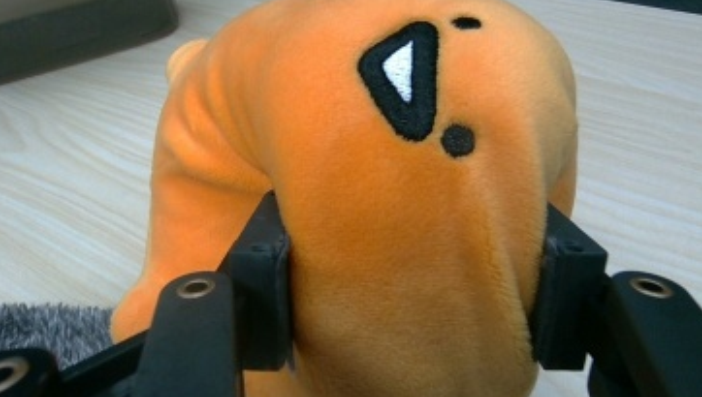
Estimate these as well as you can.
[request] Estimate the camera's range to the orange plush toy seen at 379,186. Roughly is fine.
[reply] 7 centimetres
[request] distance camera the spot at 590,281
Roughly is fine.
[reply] 7 centimetres
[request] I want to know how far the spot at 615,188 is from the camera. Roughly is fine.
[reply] 24 centimetres
